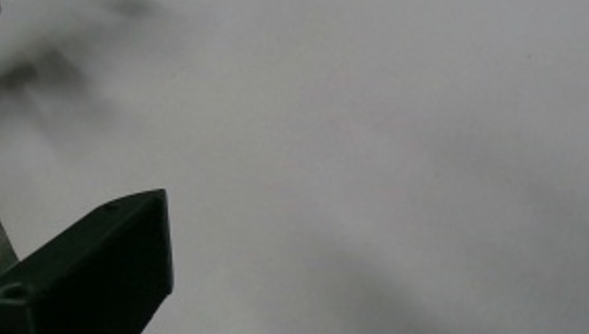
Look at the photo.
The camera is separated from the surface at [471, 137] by 0.176 meters.
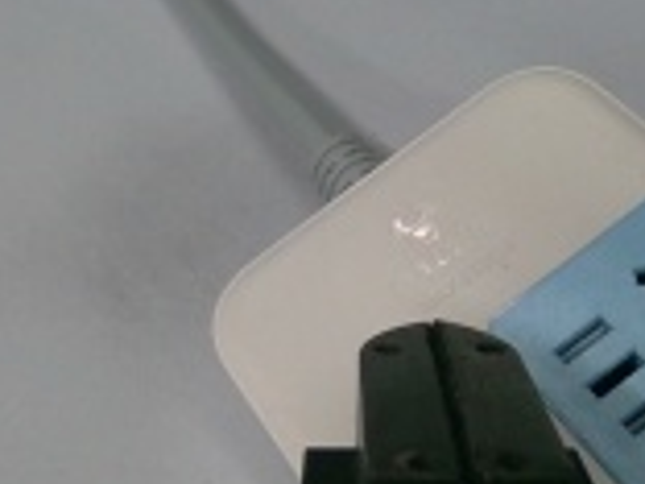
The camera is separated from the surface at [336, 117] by 0.184 meters.
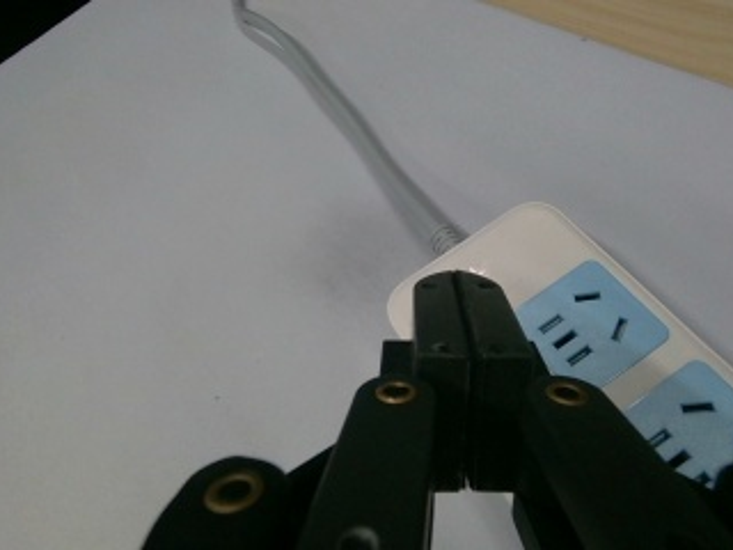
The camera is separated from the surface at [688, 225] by 0.176 meters.
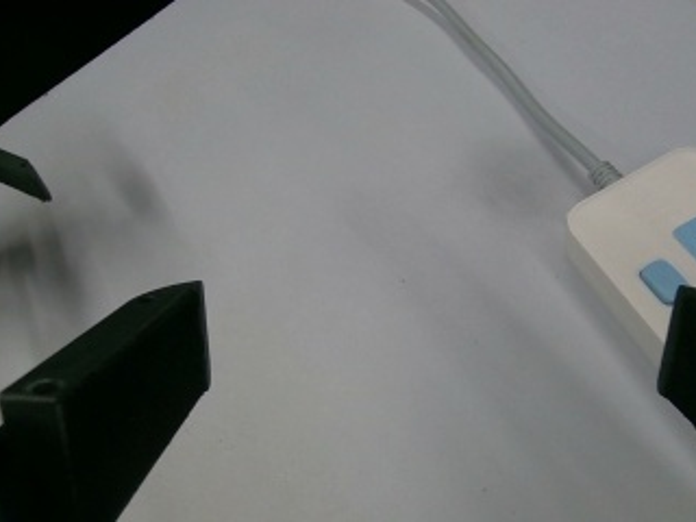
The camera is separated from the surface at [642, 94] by 0.248 meters.
